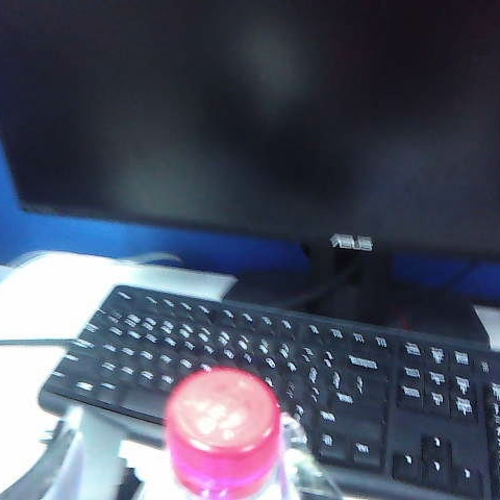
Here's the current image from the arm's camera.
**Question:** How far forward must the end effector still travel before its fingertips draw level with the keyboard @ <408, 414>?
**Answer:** 18.6 cm

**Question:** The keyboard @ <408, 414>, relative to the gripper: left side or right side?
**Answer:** Right

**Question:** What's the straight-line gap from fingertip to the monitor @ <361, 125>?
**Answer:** 27.3 cm

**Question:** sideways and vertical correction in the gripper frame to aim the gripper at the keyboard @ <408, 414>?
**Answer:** Right by 14.6 cm, then down by 21.8 cm

